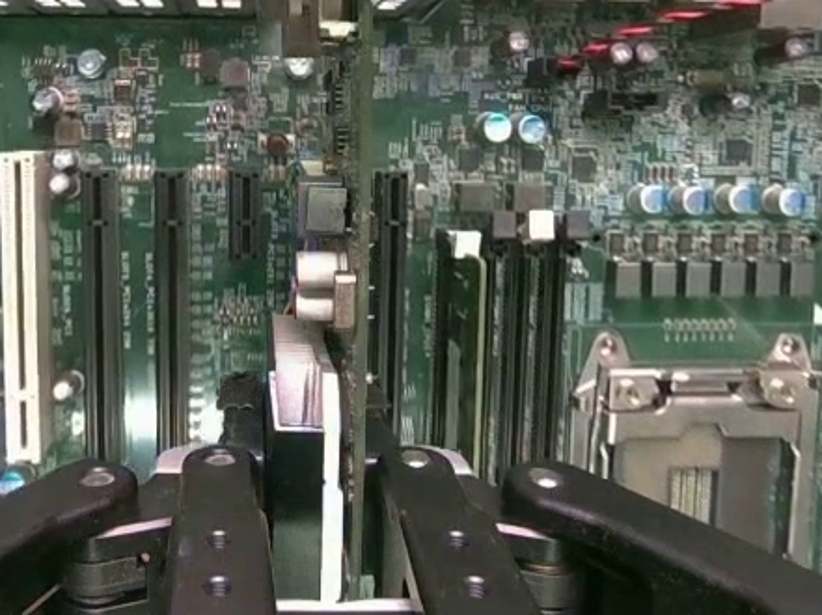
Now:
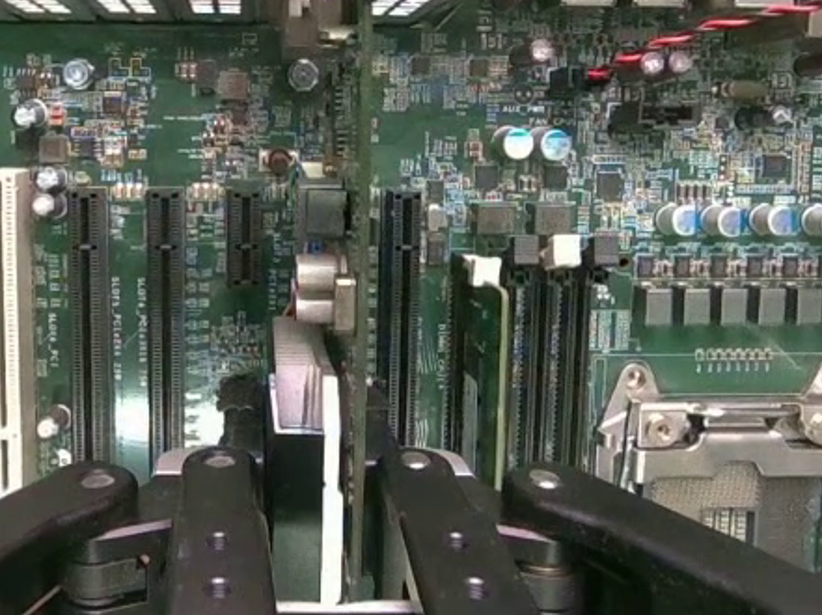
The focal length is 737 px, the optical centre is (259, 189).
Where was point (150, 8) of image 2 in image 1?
[158, 2]
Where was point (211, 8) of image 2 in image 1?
[214, 2]
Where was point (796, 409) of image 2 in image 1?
[756, 374]
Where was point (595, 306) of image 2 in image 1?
[570, 279]
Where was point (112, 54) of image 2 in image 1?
[123, 46]
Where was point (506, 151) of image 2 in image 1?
[486, 135]
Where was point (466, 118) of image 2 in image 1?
[450, 104]
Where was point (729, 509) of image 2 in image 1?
[695, 469]
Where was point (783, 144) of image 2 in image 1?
[745, 129]
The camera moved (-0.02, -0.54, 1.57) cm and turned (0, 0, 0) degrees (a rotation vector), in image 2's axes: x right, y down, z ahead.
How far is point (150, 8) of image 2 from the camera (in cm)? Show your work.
Same point in image 1: (158, 2)
Lens distortion: small
Corrected for the turn = (158, 2) rotated by (0, 0, 0) degrees = (158, 2)
Parallax in x = 158 − 150 = 8 px, too small to triangulate
Depth by eye ≈ 17.1 cm
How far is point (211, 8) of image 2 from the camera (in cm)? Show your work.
Same point in image 1: (214, 2)
Lens distortion: small
Corrected for the turn = (214, 2) rotated by (0, 0, 0) degrees = (214, 2)
Parallax in y = 2 − 8 = -6 px, too small to triangulate
Depth by eye ≈ 17.1 cm
